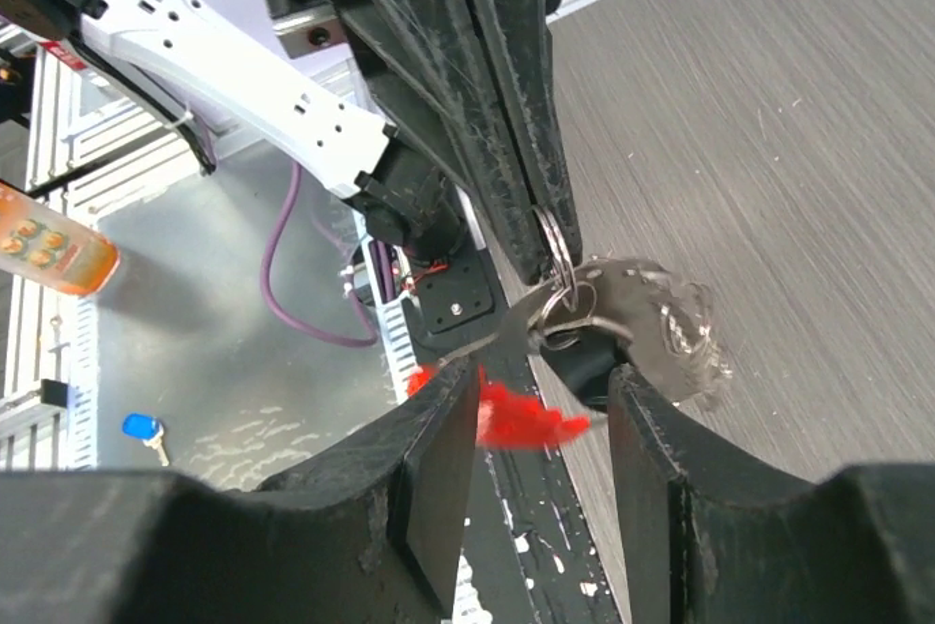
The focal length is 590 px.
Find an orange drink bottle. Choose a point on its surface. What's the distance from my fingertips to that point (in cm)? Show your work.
Where the fingertips would meet: at (540, 376), depth: about 14.9 cm
Orange drink bottle: at (40, 245), depth: about 61.5 cm
Forward = object depth - fingertip depth = 61.5 - 14.9 = 46.6 cm
Right of the fingertips: about -53.8 cm
Down from the fingertips: about -8.0 cm
Straight-line distance = sqrt(forward^2 + right^2 + down^2) = sqrt(46.6^2 + (-53.8)^2 + (-8.0)^2) = 71.6 cm
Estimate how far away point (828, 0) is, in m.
0.602
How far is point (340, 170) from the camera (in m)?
0.447
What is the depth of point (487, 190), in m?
0.123
